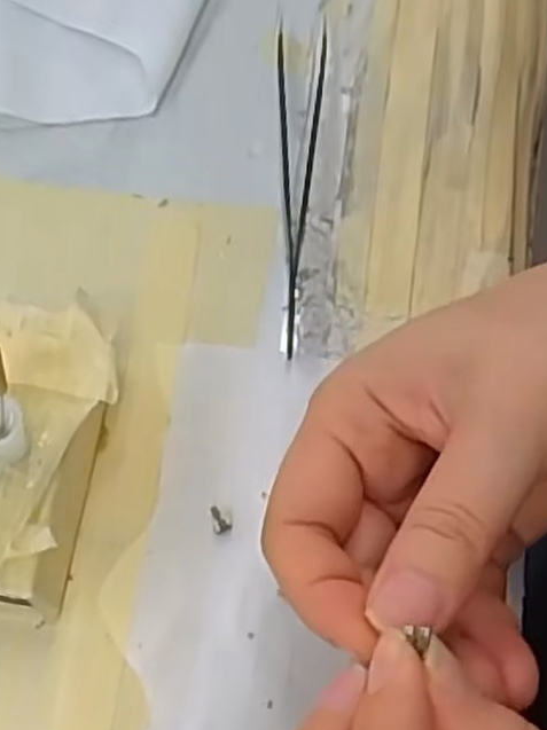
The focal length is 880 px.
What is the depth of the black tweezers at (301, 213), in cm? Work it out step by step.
Edge pixels: (285, 33), (285, 359)
Actual size across the line of sight: about 10.9 cm
Size in pixels = 359 - 33 = 326 px
Distance from the camera = focal length * actual size / size in pixels = 880 * 10.9 / 326 = 29.4 cm
